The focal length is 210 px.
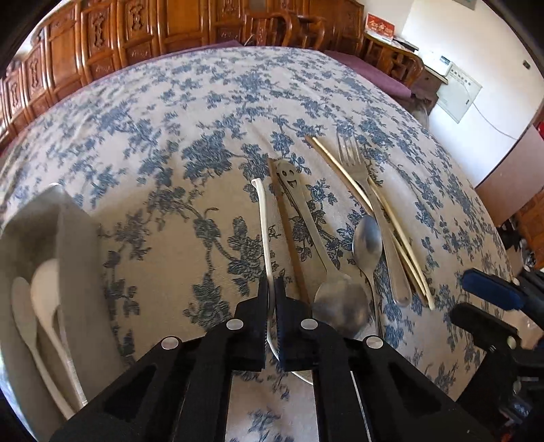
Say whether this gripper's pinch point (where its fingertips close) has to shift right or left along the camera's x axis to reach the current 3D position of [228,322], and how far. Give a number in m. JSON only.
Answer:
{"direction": "left", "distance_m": 0.018}

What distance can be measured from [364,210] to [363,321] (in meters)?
0.100

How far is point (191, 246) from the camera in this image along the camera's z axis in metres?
0.142

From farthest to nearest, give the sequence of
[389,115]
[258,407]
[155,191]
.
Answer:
1. [389,115]
2. [155,191]
3. [258,407]

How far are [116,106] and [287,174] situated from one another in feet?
1.041

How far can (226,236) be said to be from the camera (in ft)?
0.491

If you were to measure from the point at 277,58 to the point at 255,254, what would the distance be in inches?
18.87

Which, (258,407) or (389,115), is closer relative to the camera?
(258,407)

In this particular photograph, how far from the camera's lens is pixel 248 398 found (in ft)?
0.326

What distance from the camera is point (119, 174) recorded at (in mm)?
165

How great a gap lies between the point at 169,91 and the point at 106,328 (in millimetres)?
329

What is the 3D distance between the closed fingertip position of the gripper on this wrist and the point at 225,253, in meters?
0.040

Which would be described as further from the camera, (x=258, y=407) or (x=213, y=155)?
(x=213, y=155)

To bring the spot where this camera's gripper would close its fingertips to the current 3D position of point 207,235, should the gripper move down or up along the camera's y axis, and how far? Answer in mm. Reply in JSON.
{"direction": "up", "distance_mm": 32}

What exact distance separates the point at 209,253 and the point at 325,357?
106mm

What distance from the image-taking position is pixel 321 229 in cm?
16.3

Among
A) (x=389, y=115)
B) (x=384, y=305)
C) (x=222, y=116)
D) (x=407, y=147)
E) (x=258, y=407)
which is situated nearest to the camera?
(x=258, y=407)

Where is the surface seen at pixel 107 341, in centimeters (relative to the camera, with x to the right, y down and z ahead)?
(-10.7, 7.2, 9.1)

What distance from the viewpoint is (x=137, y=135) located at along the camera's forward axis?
0.193 m

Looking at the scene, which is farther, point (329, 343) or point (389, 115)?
point (389, 115)

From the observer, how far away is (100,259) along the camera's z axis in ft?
0.409

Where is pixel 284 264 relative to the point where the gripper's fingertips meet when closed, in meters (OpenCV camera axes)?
(0.009, -0.011, 0.015)

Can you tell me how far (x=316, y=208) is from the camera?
6.75 inches

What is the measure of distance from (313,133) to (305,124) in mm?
18

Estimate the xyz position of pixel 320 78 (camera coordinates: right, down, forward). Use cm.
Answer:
(9.8, -30.4, 32.7)

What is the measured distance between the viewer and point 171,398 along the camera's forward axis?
0.144 ft

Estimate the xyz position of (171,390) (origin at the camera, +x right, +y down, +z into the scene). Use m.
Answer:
(-0.032, 0.051, 0.047)
